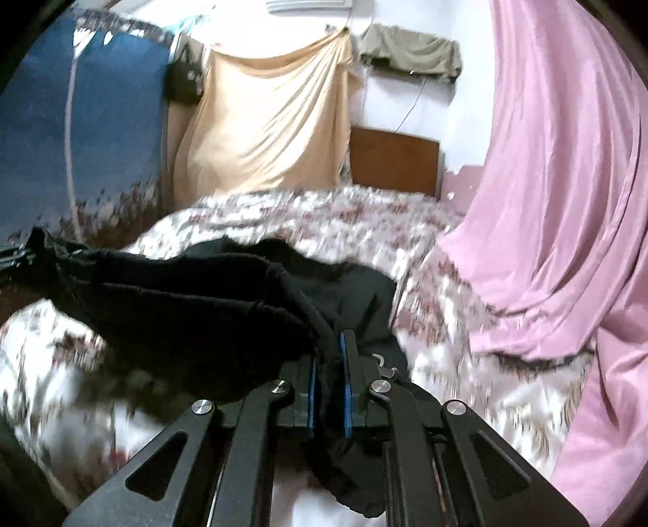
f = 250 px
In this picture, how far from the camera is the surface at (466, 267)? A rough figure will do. Close to 2 feet.
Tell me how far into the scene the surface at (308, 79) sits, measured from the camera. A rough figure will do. About 5 feet.
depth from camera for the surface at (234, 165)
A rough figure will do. Roughly 4 feet.
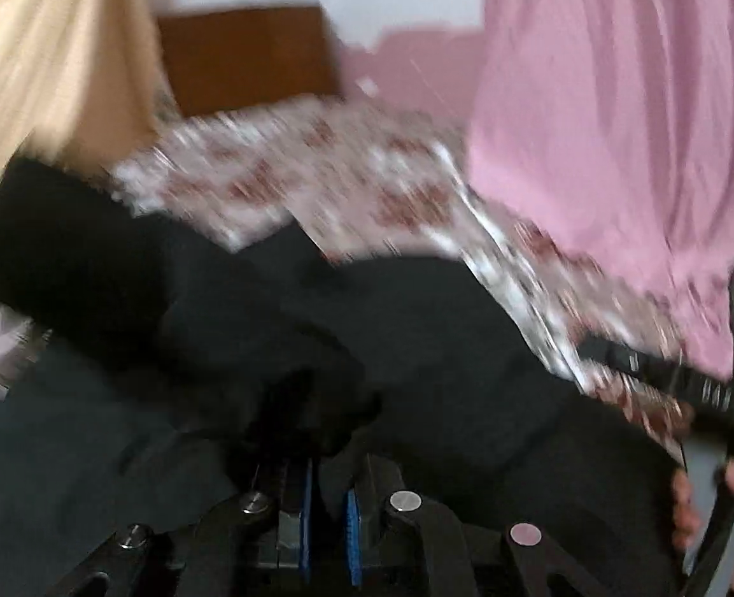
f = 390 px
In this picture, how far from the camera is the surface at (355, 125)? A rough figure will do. Close to 3 feet.
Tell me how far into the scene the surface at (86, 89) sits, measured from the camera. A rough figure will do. About 3 feet.
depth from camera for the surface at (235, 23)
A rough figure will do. Roughly 4 feet.
